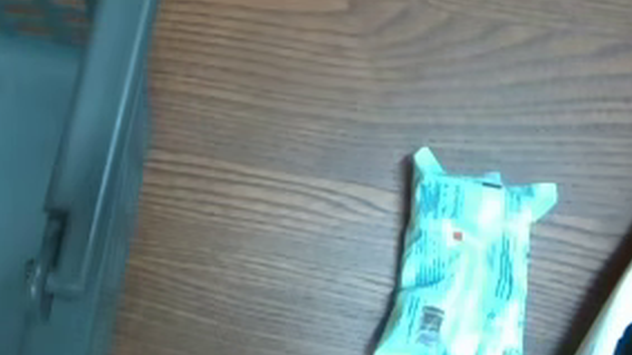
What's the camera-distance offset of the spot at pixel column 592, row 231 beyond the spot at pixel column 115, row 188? About 11.3 in.
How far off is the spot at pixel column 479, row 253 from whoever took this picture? Approximately 16.8 in.
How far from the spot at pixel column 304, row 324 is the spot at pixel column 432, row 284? That's roughly 3.1 in.
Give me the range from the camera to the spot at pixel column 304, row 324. Roughly 17.5 in.
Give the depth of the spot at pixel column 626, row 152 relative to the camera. The spot at pixel column 626, row 152 sits about 18.8 in away.
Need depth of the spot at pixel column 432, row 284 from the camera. Somewhere near 16.9 in.
